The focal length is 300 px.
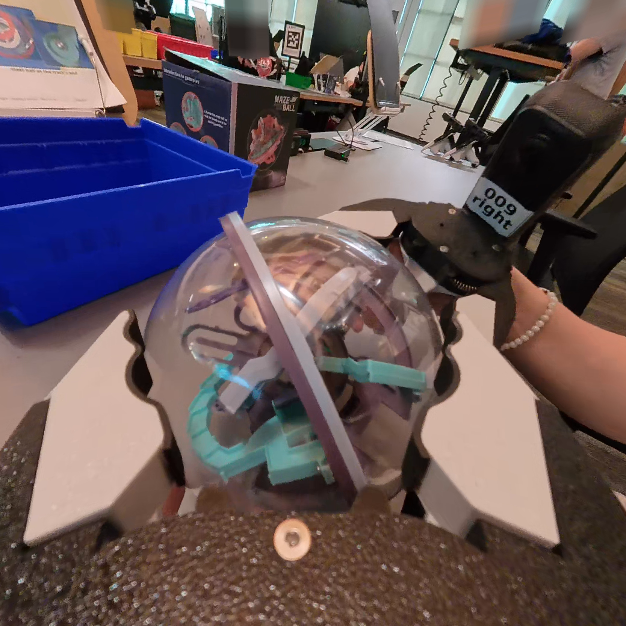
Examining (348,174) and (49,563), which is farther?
(348,174)

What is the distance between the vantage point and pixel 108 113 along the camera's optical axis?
16.28 inches

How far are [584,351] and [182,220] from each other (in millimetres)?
406

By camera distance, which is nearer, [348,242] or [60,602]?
[60,602]

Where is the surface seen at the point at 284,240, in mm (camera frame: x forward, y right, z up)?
(134, -13, 31)

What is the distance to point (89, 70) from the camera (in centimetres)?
39.2

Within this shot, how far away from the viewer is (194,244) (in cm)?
35.8

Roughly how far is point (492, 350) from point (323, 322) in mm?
57

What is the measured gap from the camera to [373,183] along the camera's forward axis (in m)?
0.865

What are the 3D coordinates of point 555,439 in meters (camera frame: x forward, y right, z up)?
(0.073, 0.057, -0.030)

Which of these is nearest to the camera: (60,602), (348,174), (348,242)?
(60,602)

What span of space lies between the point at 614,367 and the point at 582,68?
125.29 inches

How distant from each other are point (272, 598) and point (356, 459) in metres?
0.055

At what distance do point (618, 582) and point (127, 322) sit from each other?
0.455ft

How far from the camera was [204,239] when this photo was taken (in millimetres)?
370

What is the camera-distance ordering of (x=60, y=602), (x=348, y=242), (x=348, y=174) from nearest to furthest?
1. (x=60, y=602)
2. (x=348, y=242)
3. (x=348, y=174)

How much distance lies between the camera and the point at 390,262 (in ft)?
0.478

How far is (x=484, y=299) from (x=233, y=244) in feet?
0.543

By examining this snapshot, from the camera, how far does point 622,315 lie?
2426 millimetres

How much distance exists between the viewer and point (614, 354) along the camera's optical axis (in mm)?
285

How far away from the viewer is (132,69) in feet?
5.520

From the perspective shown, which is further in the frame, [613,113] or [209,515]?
[613,113]

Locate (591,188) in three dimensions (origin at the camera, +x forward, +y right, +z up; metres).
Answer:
(3.986, 3.344, 1.479)
